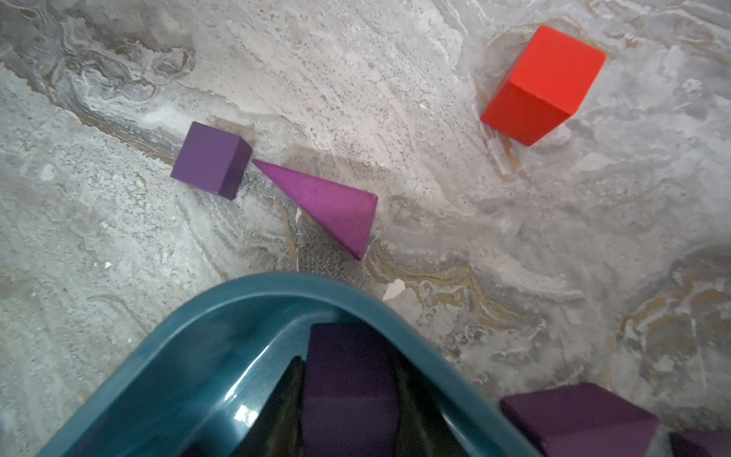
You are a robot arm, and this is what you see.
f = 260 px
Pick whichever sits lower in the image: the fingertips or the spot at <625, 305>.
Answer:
the fingertips
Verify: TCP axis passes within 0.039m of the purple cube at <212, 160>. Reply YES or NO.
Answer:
NO
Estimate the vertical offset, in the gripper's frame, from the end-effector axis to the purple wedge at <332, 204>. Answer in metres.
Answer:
up 0.042m
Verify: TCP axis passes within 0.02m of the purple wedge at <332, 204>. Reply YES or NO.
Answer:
NO
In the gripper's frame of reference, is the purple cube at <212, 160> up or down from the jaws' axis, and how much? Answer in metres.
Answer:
up 0.057m
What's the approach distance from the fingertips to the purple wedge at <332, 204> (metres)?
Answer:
~0.051m
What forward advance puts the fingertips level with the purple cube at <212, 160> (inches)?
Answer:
~2.6in
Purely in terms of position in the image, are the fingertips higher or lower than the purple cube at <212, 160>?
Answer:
lower
